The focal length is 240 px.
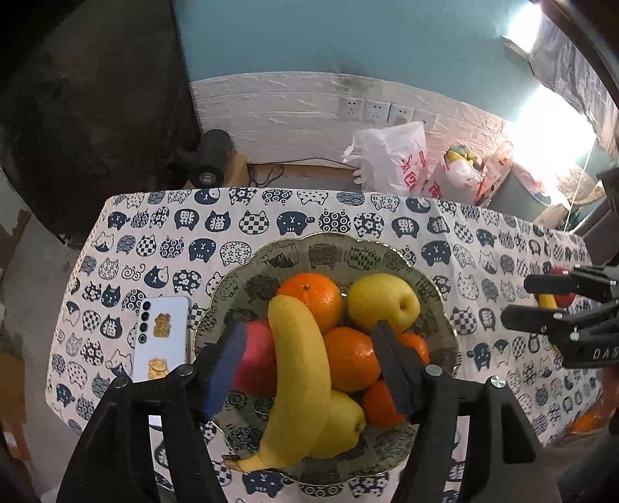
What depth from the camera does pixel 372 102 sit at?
626mm

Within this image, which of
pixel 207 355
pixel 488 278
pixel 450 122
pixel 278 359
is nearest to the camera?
pixel 207 355

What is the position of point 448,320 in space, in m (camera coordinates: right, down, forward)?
(0.134, 0.057, 0.193)

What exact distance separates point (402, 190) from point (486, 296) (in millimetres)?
506

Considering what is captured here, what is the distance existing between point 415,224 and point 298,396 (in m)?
0.267

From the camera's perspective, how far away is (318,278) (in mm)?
228

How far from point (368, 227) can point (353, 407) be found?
0.220m

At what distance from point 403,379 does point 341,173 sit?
918 mm

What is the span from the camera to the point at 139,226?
0.306 meters

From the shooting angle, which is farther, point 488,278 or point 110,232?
point 110,232

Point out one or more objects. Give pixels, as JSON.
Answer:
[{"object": "teal wall", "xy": [348, 35]}, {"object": "window", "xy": [549, 115]}]

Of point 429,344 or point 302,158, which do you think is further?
point 302,158

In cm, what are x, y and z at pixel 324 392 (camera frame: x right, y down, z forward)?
(1.0, 7.9, 12.7)

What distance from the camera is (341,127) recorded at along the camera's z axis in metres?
0.725

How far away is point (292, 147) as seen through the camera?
81.1cm

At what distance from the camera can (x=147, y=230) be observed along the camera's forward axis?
301mm

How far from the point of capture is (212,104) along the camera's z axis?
25.53 inches

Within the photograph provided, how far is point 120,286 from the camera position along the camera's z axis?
26.2 centimetres
